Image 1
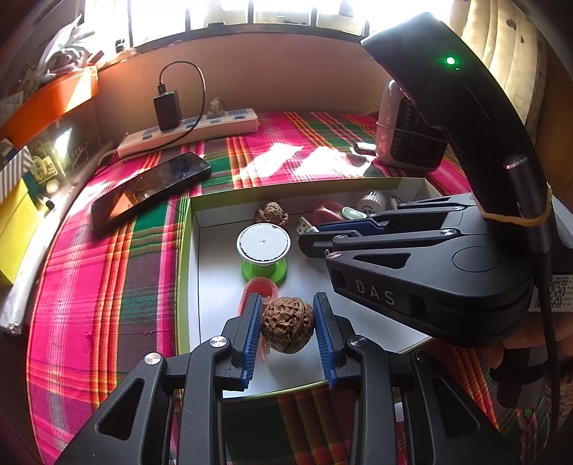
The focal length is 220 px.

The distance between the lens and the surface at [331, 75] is 0.40 m.
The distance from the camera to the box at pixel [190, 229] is 0.15 m.
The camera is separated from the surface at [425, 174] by 0.28 m.
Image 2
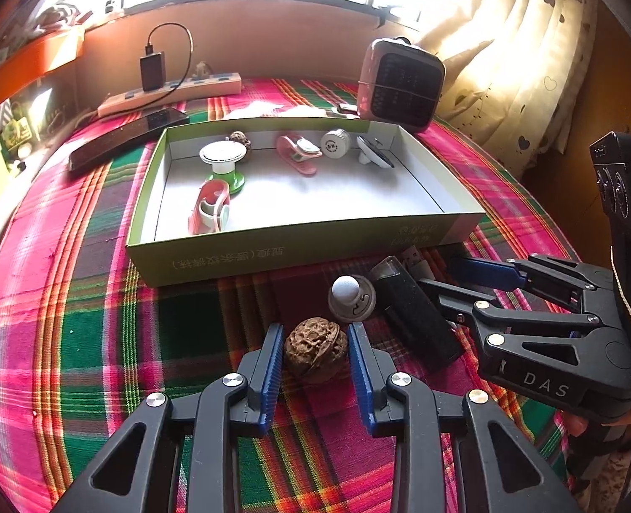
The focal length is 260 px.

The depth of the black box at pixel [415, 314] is 0.12 m.
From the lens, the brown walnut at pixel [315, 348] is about 0.10 m away.
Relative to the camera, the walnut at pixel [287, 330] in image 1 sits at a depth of 0.10 m.
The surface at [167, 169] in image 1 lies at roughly 0.24 m from the camera.
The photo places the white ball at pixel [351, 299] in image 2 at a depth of 0.12 m.
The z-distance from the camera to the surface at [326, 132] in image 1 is 0.35 m.
